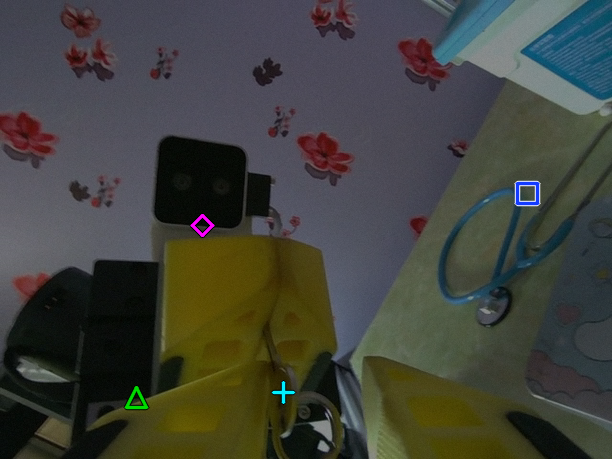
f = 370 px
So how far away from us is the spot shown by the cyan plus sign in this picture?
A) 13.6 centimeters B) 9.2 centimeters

B)

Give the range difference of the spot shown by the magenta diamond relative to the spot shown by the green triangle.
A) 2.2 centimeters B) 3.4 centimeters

B)

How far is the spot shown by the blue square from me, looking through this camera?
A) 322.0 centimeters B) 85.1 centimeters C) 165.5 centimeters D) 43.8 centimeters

D)

